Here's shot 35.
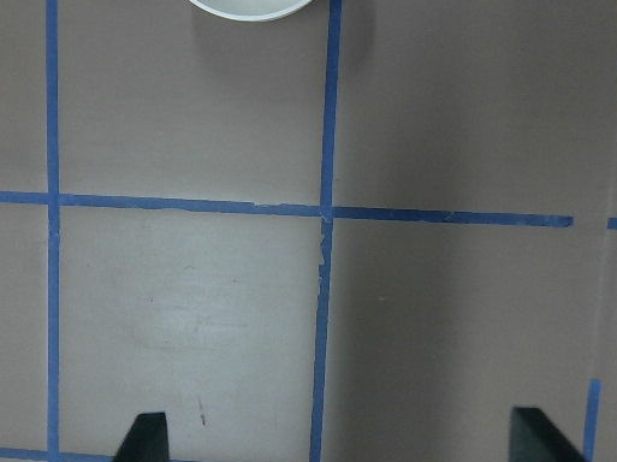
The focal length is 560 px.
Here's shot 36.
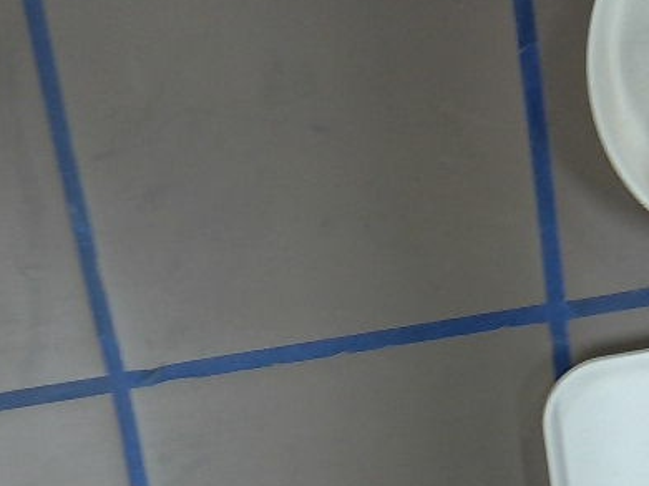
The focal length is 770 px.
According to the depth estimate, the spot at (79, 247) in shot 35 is 49.4 cm from the camera.
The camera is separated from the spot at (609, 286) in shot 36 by 37.3 cm.
